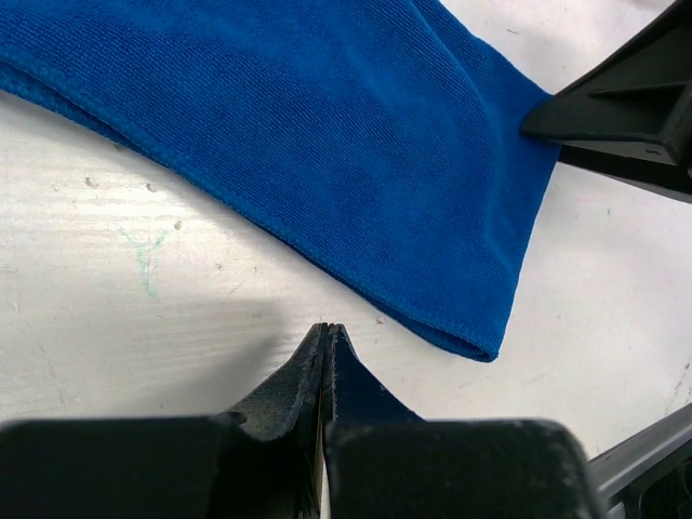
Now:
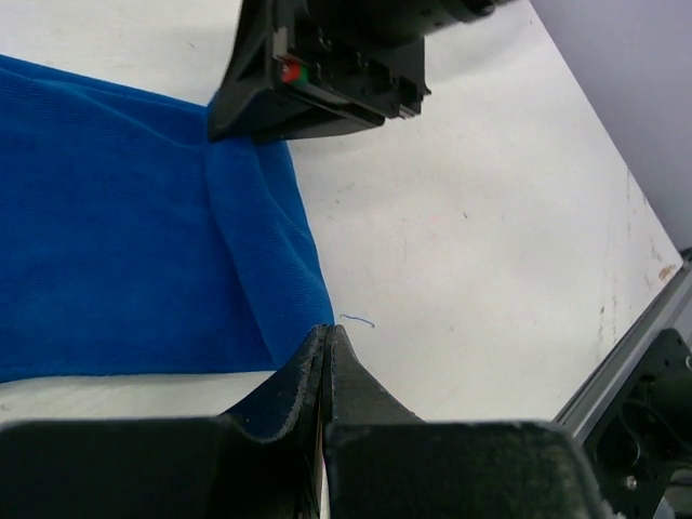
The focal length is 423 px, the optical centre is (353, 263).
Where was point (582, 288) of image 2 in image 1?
[678, 336]
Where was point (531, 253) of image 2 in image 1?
[649, 279]
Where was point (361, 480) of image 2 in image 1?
on the gripper
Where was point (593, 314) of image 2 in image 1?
[678, 366]
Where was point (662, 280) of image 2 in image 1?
out of view
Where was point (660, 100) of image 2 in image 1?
out of view
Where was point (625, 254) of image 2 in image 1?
out of view
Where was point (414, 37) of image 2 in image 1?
moved
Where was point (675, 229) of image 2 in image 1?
out of view
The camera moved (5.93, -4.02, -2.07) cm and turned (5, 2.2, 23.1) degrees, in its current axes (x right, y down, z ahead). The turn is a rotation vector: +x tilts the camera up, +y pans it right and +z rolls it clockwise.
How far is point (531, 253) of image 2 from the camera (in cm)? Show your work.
Same point in image 1: (649, 279)
Lens distortion: small
Without the rotation = (649, 279) rotated by (-5, -2.2, -23.1) degrees = (615, 203)
Disparity in x = 615 − 531 = 84 px
Pixels from centre = 615 − 353 = 262 px
Depth = (focal length × move right − pixels from centre × move ahead) / disparity = (423 × 5.93 − 262 × (-2.07)) / 84 = (2508.39 − (-542.34)) / 84 = 3050.73 / 84 = 36.3 cm
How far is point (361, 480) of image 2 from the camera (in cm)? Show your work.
Same point in image 1: it moves with the camera, so can't triangulate
Depth by eye ≈ 3.1 cm
